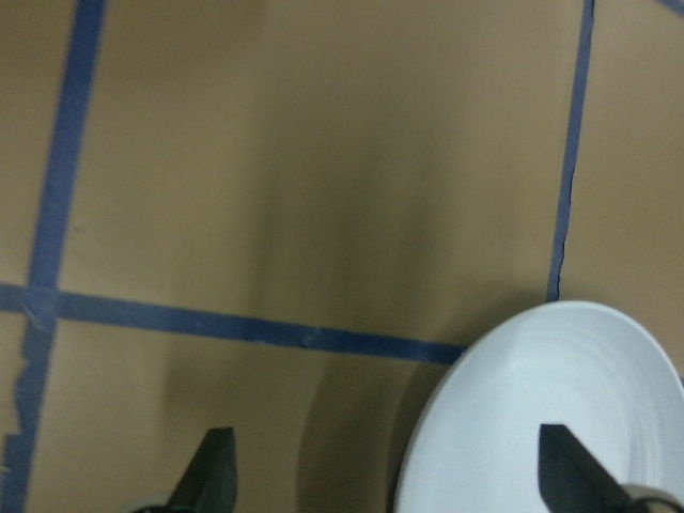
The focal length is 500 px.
Need depth of point (331, 63) from the camera. [metres] A rough figure will do.
0.22 m
How long would a straight line from point (658, 335) to point (304, 245) be in metres? A rough figure will do.
0.24 m
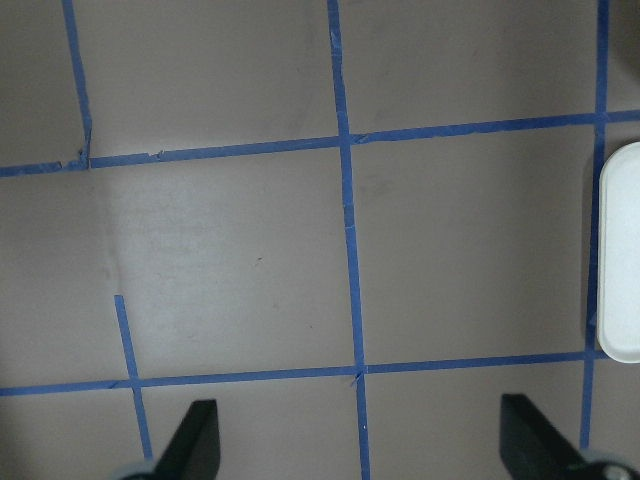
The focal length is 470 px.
Need depth of point (112, 267) from the camera. [metres] A rough figure will do.
0.48 m
How long would a straight line from point (554, 178) to point (100, 61) be in metres? A rough figure will do.
0.44 m
